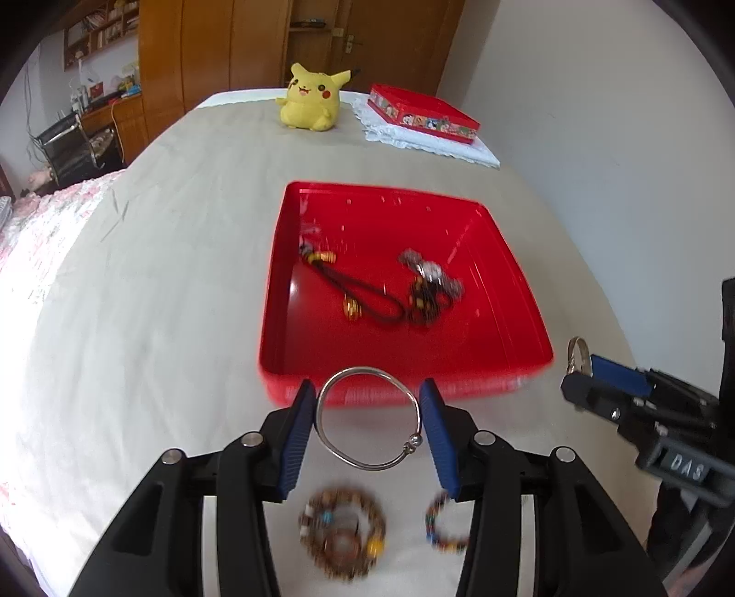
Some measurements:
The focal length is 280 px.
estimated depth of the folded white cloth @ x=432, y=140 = 54.4 cm.
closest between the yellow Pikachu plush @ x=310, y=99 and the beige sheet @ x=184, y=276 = The beige sheet.
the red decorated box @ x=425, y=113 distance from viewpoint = 53.2 cm.
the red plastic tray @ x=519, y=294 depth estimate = 26.8 cm.
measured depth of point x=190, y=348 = 22.5 cm.
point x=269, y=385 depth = 17.3 cm.
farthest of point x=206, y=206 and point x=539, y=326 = Point x=206, y=206.
